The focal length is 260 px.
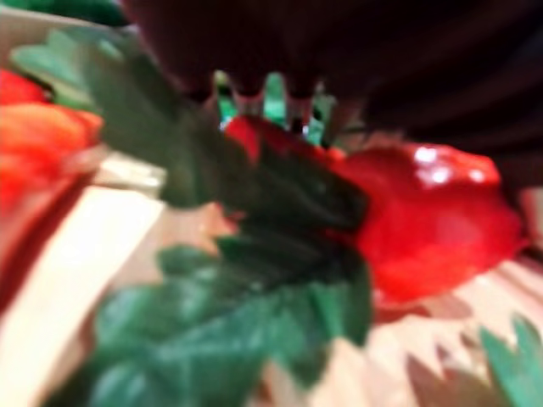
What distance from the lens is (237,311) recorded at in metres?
0.077

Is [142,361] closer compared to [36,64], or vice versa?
[142,361]

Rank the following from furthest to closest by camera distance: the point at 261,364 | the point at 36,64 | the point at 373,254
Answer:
the point at 36,64 > the point at 373,254 > the point at 261,364

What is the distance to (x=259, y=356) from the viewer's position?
7.3 centimetres

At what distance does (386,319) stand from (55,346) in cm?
11.6

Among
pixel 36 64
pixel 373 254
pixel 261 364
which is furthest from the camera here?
pixel 36 64

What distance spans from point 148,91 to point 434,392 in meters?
0.141

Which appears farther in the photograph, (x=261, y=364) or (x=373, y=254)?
(x=373, y=254)

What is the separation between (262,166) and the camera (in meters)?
0.093

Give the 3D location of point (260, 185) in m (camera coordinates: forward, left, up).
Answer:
(0.093, 0.007, 0.009)

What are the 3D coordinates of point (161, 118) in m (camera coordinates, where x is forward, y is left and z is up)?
(0.088, 0.040, 0.032)

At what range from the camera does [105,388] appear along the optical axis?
0.198ft

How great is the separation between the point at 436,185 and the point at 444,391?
0.243ft

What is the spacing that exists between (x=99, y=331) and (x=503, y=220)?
0.128m

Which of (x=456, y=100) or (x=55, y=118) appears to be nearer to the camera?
(x=456, y=100)

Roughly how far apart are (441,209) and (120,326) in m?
0.106

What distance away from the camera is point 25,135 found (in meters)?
0.092

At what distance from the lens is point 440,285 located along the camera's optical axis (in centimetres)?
9.2

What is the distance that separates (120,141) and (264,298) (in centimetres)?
7.3

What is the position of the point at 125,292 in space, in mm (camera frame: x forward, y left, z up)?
(76, 45, -24)

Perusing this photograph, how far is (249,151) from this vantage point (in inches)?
3.64

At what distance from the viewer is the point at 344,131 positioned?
0.096 metres

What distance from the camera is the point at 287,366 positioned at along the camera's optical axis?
0.243 ft
